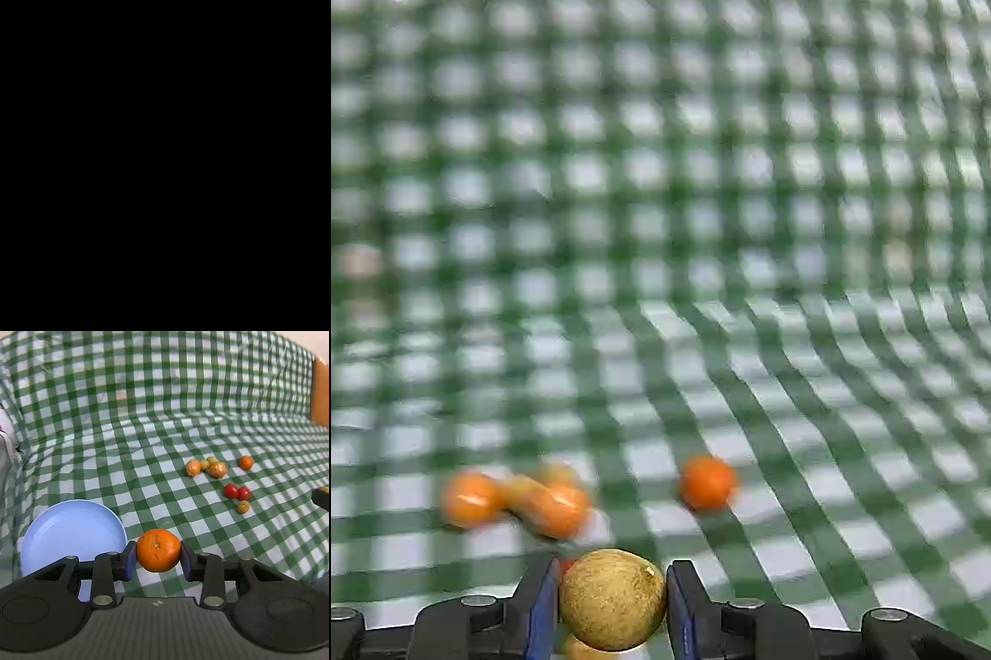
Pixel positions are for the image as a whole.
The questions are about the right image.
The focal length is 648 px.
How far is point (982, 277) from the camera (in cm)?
71.1
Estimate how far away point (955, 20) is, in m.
0.604
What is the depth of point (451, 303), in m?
0.636
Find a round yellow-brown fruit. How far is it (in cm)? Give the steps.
Location: (610, 597)
Opposite edges: (612, 549), (612, 652)
Span in pixels = 652 - 549 = 103 px
Physical span ≈ 2.1 cm
Depth = focal length * physical span / span in pixels = 648 * 2.1 / 103 = 13.2 cm
